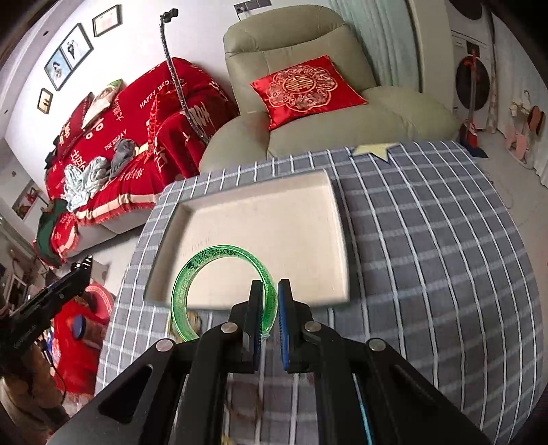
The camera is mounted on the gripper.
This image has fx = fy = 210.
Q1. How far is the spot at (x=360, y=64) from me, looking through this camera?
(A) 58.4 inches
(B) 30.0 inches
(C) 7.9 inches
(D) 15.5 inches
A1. B

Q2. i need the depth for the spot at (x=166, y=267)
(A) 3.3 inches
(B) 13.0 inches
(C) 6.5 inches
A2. B

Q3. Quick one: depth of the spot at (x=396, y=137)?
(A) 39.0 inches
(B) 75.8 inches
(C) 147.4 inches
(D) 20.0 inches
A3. D

